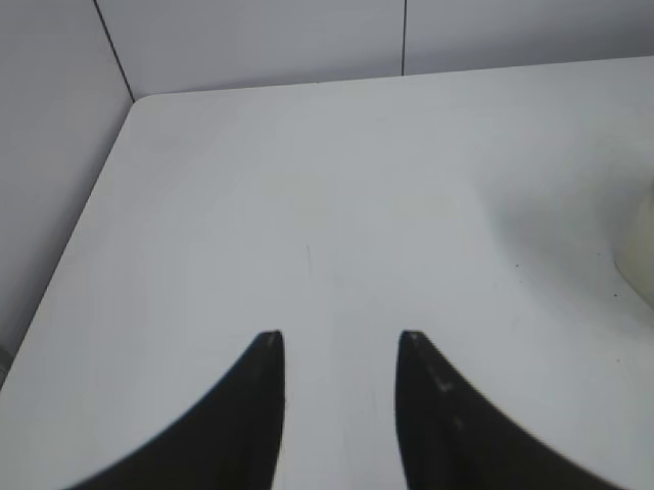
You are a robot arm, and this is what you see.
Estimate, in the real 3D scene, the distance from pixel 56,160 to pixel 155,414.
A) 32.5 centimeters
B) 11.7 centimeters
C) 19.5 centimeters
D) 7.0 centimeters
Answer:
A
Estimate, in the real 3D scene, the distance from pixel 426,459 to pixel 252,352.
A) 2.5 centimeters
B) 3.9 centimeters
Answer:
B
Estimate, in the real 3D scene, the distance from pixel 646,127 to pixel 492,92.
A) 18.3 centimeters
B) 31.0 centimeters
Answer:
A
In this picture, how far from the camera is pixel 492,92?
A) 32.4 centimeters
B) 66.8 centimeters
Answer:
B
